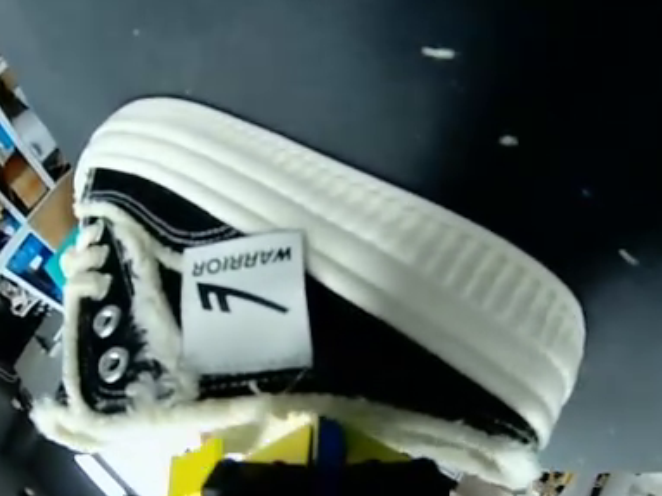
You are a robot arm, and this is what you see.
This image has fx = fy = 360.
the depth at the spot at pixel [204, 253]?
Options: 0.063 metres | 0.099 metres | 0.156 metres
0.099 metres
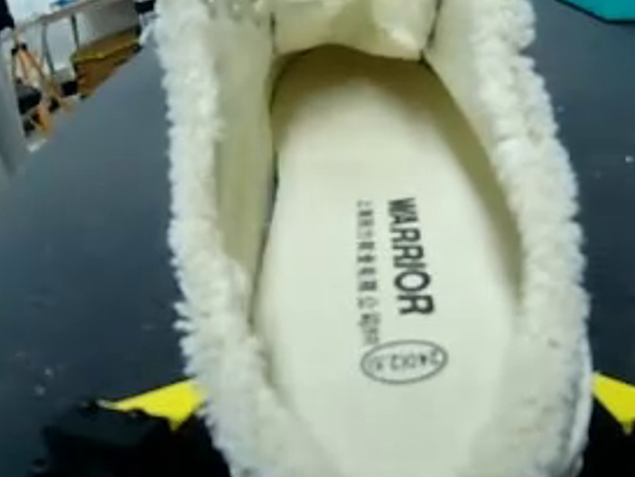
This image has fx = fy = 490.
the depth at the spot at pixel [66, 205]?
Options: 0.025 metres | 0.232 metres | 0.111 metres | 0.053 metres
0.232 metres
